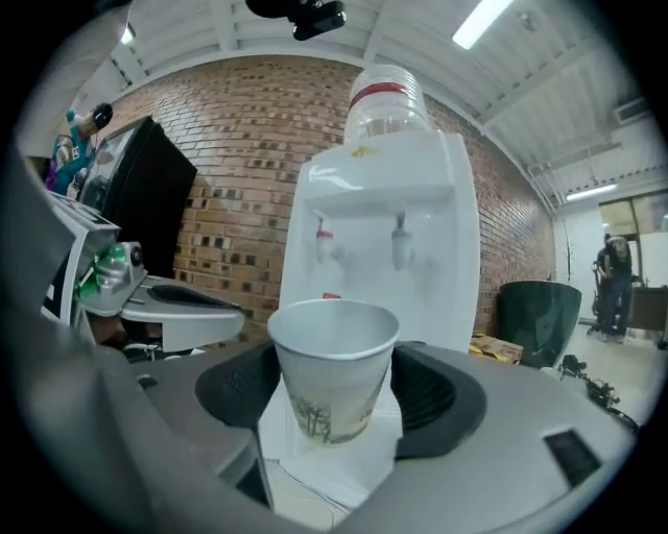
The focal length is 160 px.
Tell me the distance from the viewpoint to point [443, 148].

~16.2 centimetres.

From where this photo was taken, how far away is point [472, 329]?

~13.5 centimetres.

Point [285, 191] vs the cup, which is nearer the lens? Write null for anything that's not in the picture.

The cup.

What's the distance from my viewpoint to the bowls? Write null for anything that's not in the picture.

null

